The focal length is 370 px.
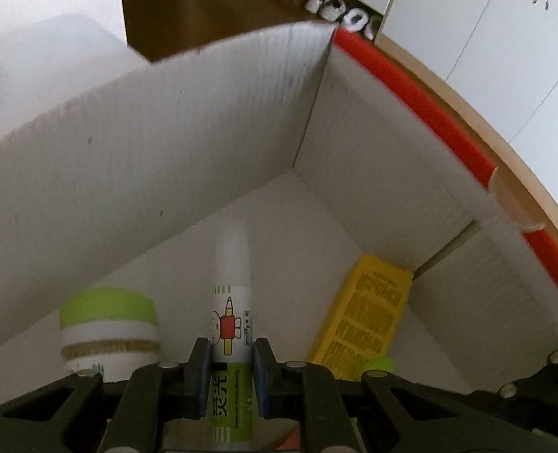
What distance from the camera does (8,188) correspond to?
0.328ft

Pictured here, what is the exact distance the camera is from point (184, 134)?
14.4cm

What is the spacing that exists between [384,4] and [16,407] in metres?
1.93

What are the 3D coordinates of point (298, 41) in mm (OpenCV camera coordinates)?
(10, -80, 147)

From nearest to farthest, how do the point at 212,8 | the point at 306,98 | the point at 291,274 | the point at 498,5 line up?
the point at 306,98 < the point at 291,274 < the point at 498,5 < the point at 212,8

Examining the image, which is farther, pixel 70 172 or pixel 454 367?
pixel 454 367

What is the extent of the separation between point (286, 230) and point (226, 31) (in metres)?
1.66

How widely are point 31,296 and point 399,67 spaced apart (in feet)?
6.05

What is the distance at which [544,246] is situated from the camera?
0.384 feet

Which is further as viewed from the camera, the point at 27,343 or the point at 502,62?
the point at 502,62

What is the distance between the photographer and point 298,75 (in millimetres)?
164

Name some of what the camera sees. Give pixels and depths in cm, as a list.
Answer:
- white cardboard box (136, 166): 13.7 cm
- white-capped glue stick (231, 324): 13.5 cm

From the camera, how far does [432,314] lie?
190mm

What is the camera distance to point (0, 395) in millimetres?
140

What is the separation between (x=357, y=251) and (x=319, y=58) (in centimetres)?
11.5

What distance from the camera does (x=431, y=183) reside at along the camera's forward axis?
0.501ft

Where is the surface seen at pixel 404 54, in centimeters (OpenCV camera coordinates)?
(63.1, -84.1, 160.8)

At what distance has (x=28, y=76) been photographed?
10.07 inches
